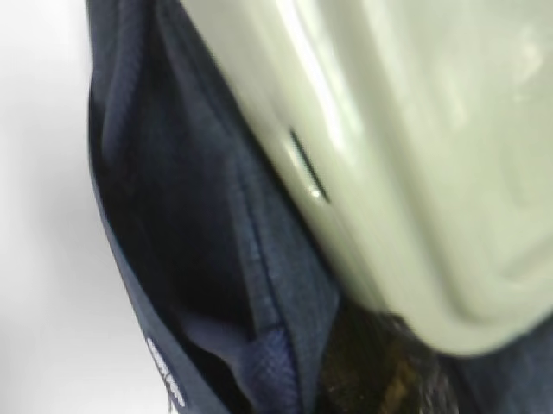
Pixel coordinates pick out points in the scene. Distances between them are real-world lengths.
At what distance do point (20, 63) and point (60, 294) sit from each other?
16.8 cm

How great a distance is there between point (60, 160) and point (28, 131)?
31 millimetres

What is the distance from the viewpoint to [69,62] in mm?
310

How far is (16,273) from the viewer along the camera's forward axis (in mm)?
293

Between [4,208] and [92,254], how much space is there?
2.67 inches

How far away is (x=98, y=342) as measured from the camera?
0.959 feet

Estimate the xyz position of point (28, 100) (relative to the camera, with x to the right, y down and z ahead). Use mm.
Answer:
(-179, -68, 306)

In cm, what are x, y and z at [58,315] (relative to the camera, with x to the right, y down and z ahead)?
(-15.1, 8.2, 29.2)

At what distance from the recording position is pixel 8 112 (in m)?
0.305

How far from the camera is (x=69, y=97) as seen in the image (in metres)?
0.308

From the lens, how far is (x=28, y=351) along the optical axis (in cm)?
28.8

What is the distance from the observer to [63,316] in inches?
11.50

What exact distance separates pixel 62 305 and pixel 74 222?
0.058 metres

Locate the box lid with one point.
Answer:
(415, 129)

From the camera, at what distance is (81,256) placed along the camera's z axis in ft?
0.975
